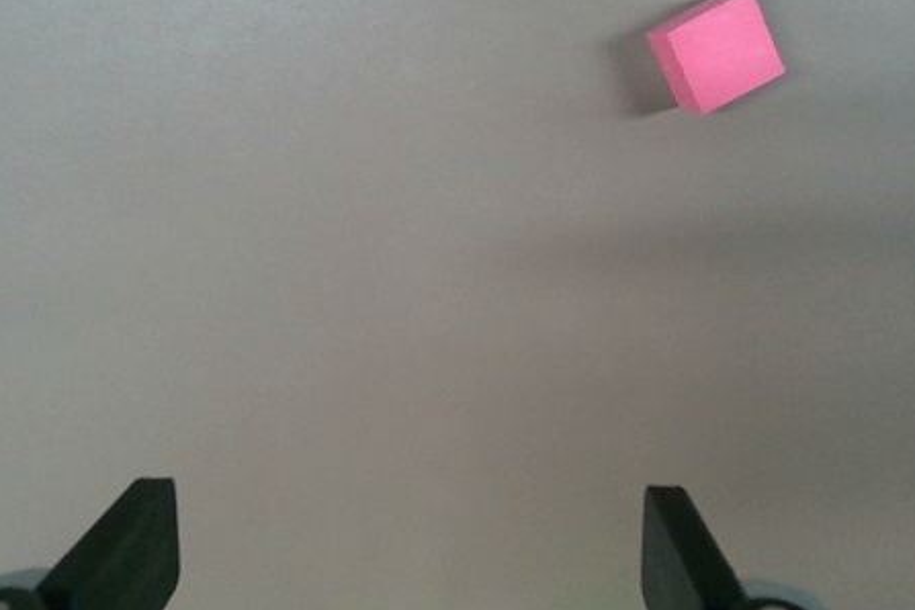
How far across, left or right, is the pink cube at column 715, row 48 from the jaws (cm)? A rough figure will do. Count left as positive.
-17

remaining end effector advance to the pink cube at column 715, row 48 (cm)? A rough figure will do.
36

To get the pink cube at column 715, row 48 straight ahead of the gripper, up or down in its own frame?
up

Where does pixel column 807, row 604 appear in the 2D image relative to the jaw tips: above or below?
below

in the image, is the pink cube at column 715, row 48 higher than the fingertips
yes

